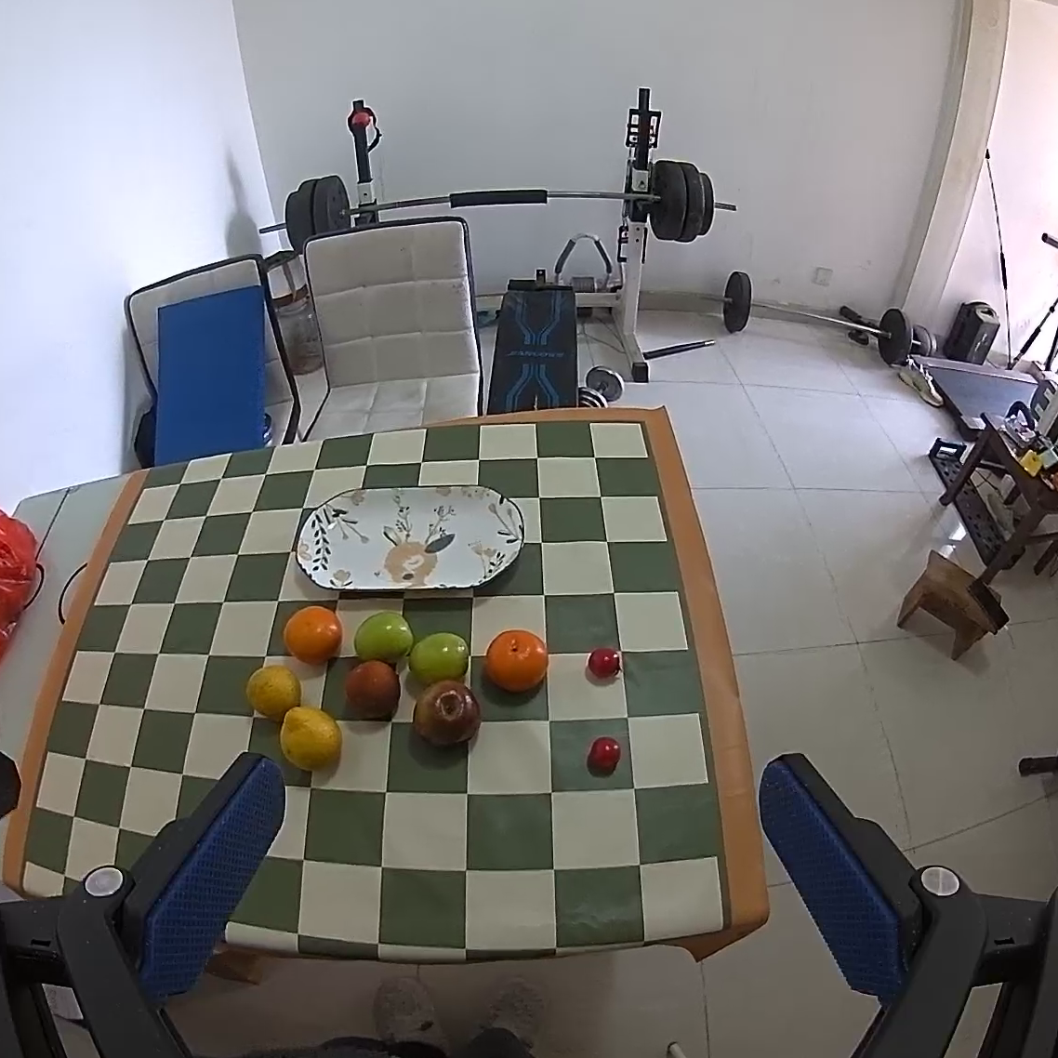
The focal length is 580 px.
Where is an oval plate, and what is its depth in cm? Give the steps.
Location: (383, 538)
Opposite edges: (296, 543), (523, 534)
Size in the image = sqrt((523 - 296)^2 + (543 - 534)^2) = 227 px
Physical size ≈ 28.1 cm
Depth = focal length * physical size / size in the image = 580 * 28.1 / 227 = 71.8 cm
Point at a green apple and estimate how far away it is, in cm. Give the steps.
Location: (440, 656)
Opposite edges: (409, 661), (469, 653)
Size in the image = sqrt((469 - 409)^2 + (661 - 653)^2) = 61 px
Physical size ≈ 6.1 cm
Depth = focal length * physical size / size in the image = 580 * 6.1 / 61 = 58.0 cm
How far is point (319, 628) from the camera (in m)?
0.582
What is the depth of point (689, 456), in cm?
180.8
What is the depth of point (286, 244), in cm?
201.0
